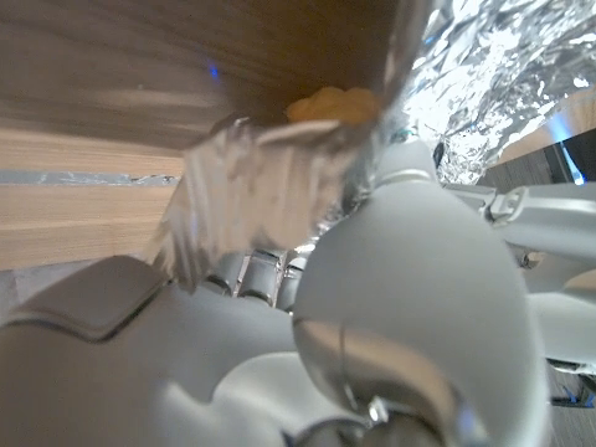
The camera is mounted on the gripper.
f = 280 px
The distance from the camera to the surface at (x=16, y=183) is 14.5 cm.
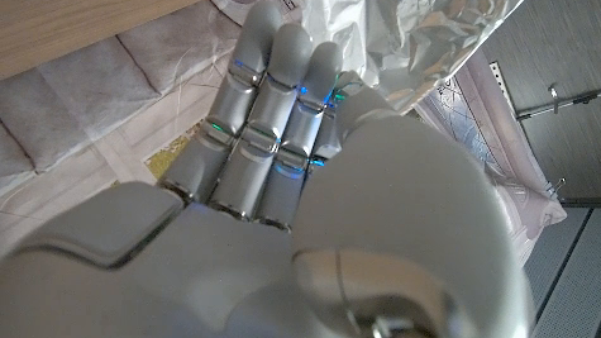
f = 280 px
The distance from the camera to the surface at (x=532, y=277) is 152.6 cm.
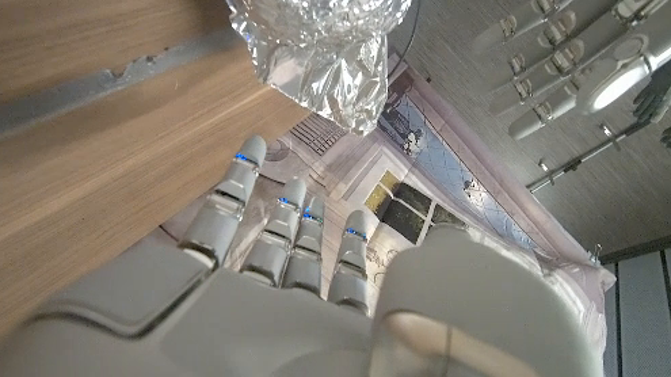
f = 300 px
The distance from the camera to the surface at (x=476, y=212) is 77.6 cm.
